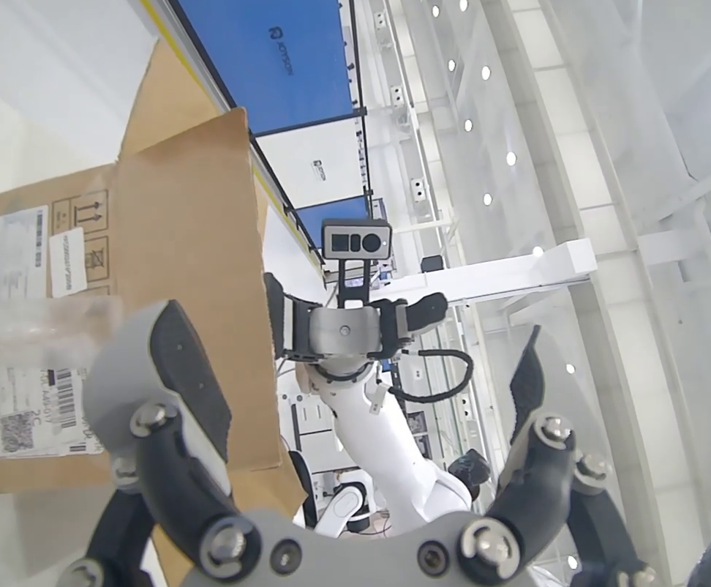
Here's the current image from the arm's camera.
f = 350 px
range delta point (562, 86) minus point (678, 547)	1.08 m.
nearer of point (412, 260) and point (648, 356)	Point (648, 356).
point (710, 73) depth from viewpoint	3.00 m.
point (135, 281) distance from point (678, 547)	6.30 m.
point (323, 332) z-depth	0.27 m.
point (135, 281) depth from viewpoint	0.24 m.
d(point (323, 332), point (412, 260))	6.97 m.
